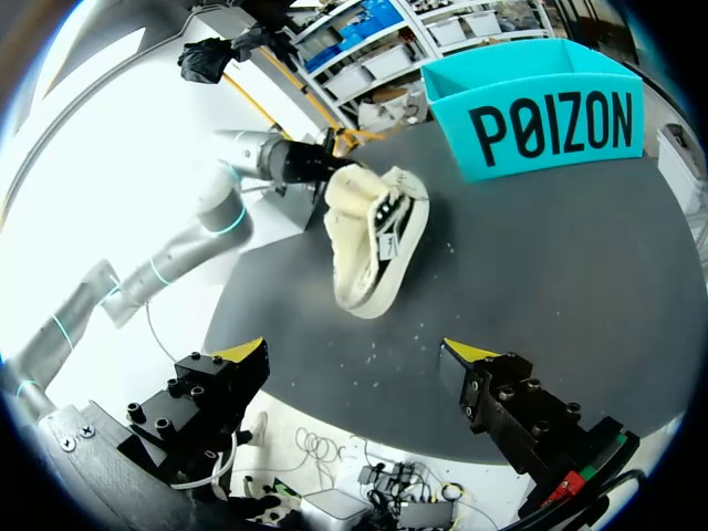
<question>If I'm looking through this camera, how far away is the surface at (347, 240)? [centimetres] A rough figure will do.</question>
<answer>34 cm</answer>
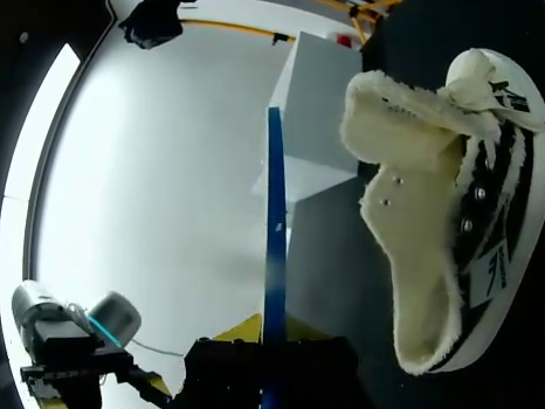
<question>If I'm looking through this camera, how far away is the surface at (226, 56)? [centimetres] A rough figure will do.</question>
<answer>165 cm</answer>
